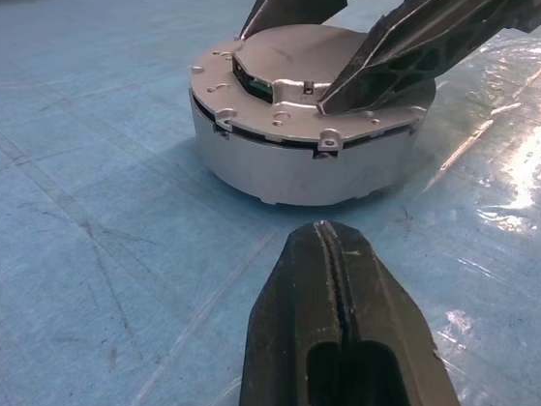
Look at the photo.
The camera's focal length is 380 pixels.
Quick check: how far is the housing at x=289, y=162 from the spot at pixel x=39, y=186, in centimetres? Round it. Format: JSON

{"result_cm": 11}

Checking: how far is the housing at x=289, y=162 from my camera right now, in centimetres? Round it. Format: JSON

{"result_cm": 12}

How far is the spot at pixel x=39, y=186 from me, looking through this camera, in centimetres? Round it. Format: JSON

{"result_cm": 16}

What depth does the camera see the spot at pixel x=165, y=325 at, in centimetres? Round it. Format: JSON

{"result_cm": 11}

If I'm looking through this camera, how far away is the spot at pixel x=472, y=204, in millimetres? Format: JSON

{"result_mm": 148}

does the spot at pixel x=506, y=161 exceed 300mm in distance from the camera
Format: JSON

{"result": false}

